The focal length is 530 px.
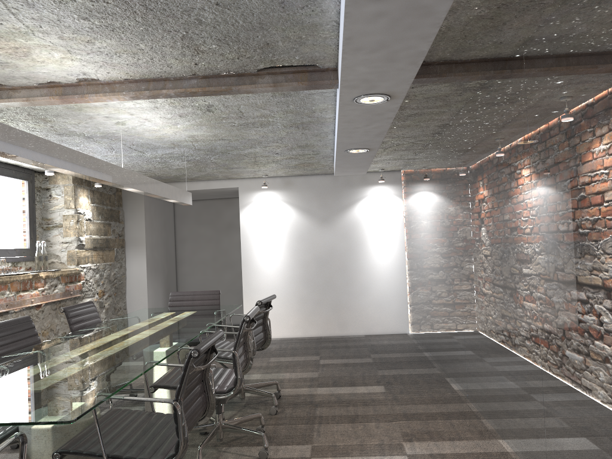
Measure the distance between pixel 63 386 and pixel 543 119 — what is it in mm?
2317

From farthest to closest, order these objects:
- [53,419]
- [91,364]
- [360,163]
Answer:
[360,163], [91,364], [53,419]

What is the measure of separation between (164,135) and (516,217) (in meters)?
2.79

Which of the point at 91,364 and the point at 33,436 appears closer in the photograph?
the point at 33,436

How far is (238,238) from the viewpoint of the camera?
847cm

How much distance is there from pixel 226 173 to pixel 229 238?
2125 mm

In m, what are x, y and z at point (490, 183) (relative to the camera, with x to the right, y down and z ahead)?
(1.11, -0.28, 3.19)

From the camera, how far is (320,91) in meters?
3.24

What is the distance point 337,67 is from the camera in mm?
2802

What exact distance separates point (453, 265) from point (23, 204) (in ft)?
14.2

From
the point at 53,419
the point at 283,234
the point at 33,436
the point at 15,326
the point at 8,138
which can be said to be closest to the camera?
the point at 53,419

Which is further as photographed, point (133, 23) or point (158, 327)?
point (158, 327)

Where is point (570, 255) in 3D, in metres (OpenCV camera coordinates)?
(1.09, 0.11, 2.18)

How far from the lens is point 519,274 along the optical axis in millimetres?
2782

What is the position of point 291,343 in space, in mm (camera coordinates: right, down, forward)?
(-175, 1422, 6620)

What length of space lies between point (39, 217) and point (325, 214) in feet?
11.2

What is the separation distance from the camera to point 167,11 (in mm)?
2065

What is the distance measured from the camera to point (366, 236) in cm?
702

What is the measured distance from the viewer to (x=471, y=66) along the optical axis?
280cm

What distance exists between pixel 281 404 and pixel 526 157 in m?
2.59

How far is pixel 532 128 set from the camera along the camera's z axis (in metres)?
2.51

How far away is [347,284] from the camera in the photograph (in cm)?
701
